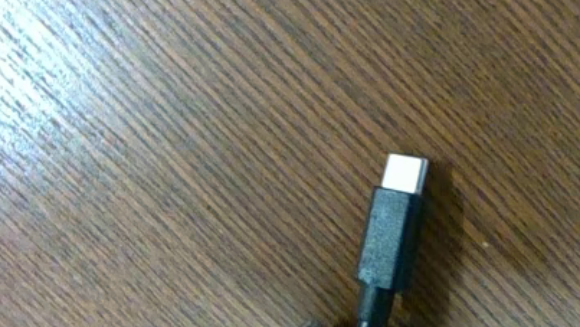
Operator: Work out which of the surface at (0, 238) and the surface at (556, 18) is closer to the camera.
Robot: surface at (556, 18)
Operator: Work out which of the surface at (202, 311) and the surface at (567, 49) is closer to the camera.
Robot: surface at (567, 49)
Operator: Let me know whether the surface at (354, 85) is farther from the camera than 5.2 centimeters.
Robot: yes
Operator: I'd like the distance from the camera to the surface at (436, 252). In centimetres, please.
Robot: 9
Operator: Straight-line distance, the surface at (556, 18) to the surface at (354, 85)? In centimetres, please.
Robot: 4
